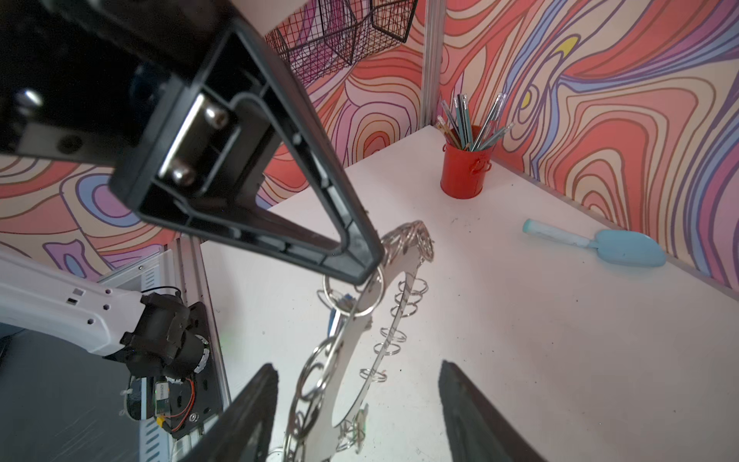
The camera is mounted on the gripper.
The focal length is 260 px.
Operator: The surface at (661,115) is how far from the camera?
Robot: Looks like 398 millimeters.
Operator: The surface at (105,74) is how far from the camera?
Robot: Looks like 73 millimeters.
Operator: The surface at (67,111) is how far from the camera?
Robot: Looks like 71 millimeters.
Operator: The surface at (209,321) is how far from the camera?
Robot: Looks like 479 millimeters.
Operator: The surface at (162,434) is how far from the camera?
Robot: Looks like 372 millimeters.
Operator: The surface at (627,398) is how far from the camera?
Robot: Looks like 328 millimeters.
